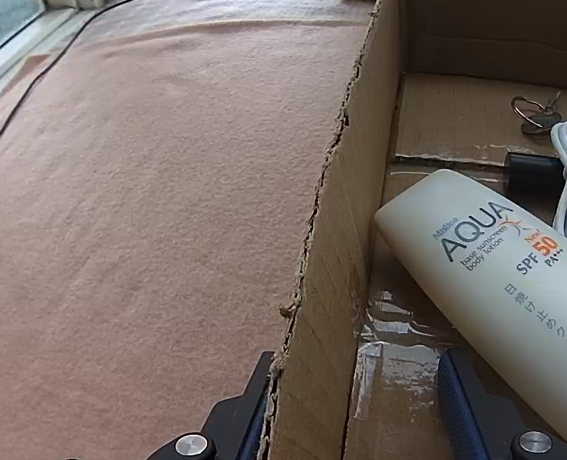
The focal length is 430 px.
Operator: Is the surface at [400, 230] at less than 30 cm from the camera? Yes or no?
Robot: Yes.
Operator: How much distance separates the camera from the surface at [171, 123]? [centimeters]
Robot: 24.4 cm.
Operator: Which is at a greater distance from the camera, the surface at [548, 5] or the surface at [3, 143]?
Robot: The surface at [3, 143].
